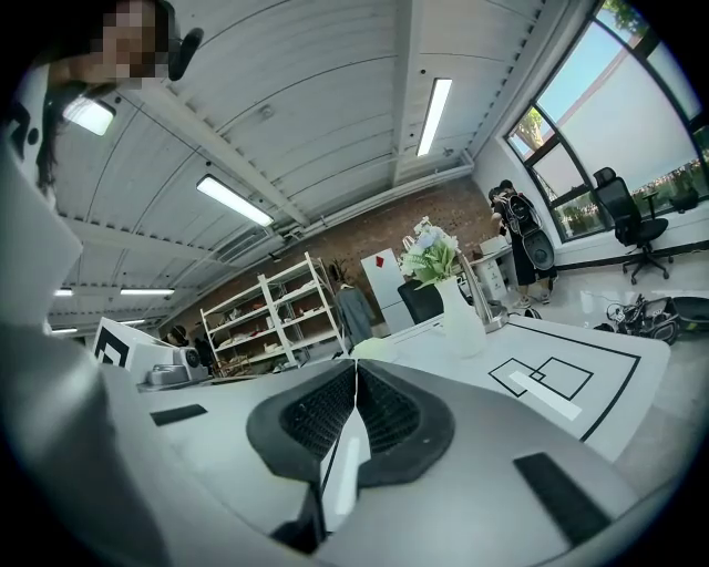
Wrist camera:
> how far is pixel (207, 229) from pixel (373, 325) in real life
11.0 ft
> Tell me the distance between the camera and pixel (351, 226).
10.8 ft
> Is pixel (373, 325) more distant from the camera than 5.8 ft?
Yes
> Does the gap between the lens and pixel (355, 243) exceed 4.8 ft?
Yes
> Judging from the image, how far is pixel (291, 157) from pixel (351, 226)?
5.7 ft
> Compute the depth difference, pixel (212, 336) minus pixel (256, 217).
3.7 ft
> Need depth of pixel (291, 157) from the camera.
5.8 ft
> How far into the scene is pixel (207, 229), counting from the camera?
7.1 ft
